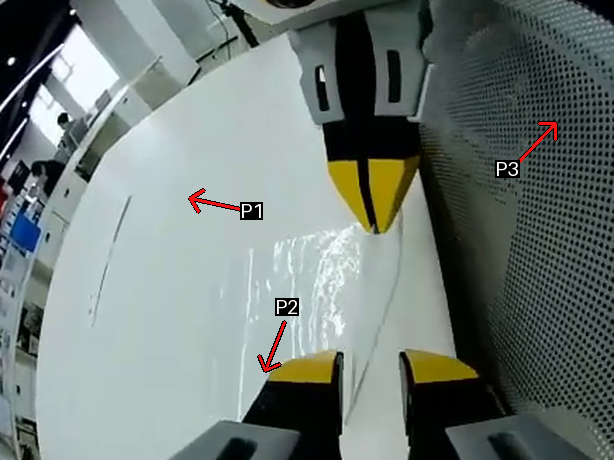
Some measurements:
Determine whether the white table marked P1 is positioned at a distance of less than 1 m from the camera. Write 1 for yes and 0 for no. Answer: 1
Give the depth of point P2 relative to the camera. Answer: about 0.231 m
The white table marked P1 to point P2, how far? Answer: about 0.289 m
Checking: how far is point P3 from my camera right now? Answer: about 0.109 m
